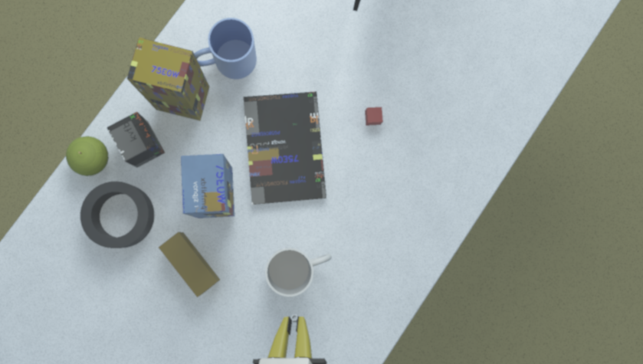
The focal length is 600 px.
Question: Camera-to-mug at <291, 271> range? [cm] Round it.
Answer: 105

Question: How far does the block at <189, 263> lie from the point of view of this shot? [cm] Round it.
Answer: 99

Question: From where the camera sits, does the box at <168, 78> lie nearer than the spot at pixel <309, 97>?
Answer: Yes

